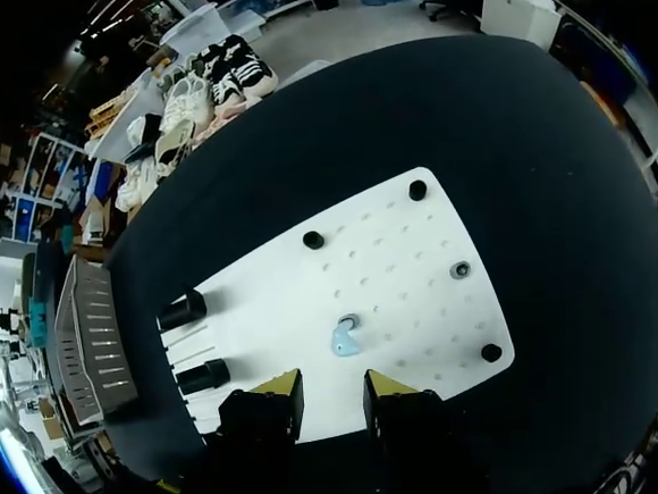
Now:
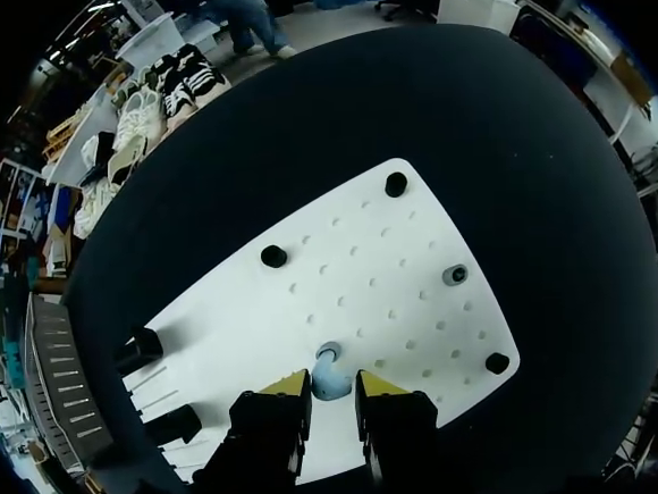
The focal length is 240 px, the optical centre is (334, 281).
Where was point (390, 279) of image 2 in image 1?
[405, 268]
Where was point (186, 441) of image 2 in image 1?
[215, 390]
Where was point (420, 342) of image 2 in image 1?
[425, 324]
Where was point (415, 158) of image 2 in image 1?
[438, 168]
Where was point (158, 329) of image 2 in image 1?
[204, 293]
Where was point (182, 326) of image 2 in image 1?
[226, 292]
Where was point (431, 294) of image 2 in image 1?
[438, 284]
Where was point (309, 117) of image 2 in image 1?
[349, 124]
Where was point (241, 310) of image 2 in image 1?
[280, 282]
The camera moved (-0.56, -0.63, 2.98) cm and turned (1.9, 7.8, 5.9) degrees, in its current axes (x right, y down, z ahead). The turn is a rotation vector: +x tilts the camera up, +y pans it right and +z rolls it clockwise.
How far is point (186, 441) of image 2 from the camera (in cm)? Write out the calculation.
In image 1: (215, 390)
Lens distortion: too large to triangulate
Estimated depth ≈ 10.1 cm
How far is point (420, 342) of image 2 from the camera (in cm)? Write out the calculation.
In image 1: (425, 324)
Lens distortion: small
With the camera's turn undone = (425, 324) rotated by (-1.9, -7.8, -5.9) degrees = (394, 323)
Shift in x = 394 − 420 = -26 px
Pixels from centre = 394 − 334 = 60 px
Depth = (focal length × move right − pixels from centre × move ahead) / shift = (240 × (-0.56) − 60 × 2.98) / (-26) = (-134.4 − 178.8) / (-26) = -313.2 / (-26) = 12.0 cm
